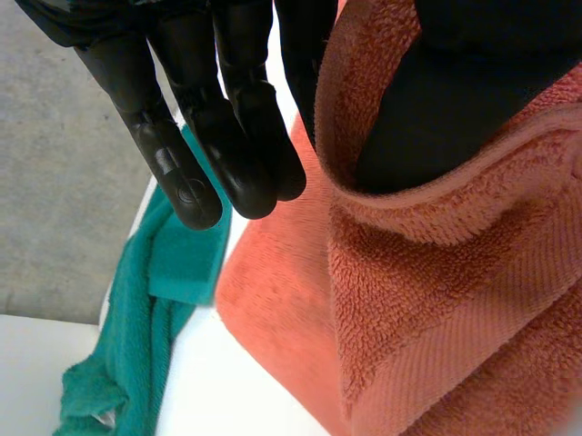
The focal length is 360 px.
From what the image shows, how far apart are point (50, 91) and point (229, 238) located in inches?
17.40

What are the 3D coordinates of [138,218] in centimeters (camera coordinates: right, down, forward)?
(-27.1, -0.5, 63.1)

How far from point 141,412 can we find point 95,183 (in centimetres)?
42.8

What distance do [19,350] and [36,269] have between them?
141 millimetres

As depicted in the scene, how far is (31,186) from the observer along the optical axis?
0.56 meters

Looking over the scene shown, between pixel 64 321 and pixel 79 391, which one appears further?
pixel 64 321

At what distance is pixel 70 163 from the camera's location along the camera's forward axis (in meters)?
0.58

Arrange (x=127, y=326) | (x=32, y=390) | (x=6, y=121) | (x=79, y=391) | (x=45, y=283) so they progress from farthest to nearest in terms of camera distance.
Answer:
(x=45, y=283)
(x=6, y=121)
(x=32, y=390)
(x=79, y=391)
(x=127, y=326)

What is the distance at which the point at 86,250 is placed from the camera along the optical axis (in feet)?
2.04

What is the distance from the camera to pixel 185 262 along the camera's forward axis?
31.5 cm

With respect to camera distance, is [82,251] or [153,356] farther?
[82,251]

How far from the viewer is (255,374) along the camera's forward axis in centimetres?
23.4

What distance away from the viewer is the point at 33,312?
601mm

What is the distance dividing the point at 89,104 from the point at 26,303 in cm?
35.0

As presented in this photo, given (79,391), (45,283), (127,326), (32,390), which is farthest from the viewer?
(45,283)

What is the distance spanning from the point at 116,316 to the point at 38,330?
328 millimetres

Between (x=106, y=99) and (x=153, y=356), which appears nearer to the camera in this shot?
(x=153, y=356)

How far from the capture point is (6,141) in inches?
20.82

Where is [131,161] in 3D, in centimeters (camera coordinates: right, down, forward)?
(-28.2, -10.5, 62.5)

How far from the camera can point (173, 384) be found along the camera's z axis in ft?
1.04

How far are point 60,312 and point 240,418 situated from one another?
0.54 m

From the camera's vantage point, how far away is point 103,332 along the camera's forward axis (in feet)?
1.62

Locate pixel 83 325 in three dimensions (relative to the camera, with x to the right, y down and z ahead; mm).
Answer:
(-369, 185, 625)
